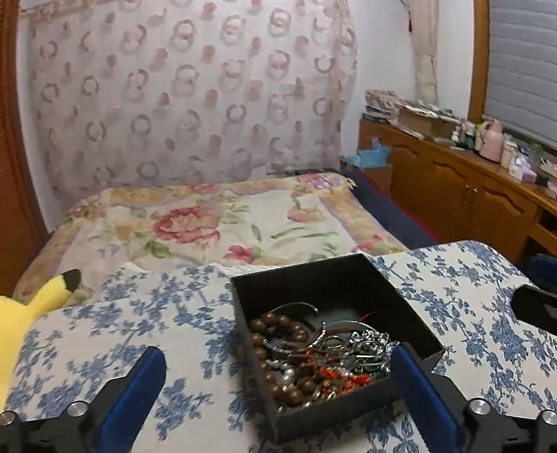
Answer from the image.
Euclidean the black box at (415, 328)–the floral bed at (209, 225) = 90.5 centimetres
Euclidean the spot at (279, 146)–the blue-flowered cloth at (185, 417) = 203.8 centimetres
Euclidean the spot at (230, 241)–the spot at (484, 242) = 123.2 centimetres
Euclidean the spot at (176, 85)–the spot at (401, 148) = 152.2 centimetres
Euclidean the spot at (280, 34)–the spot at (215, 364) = 206.6 centimetres
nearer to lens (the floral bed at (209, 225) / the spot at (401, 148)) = The floral bed at (209, 225)
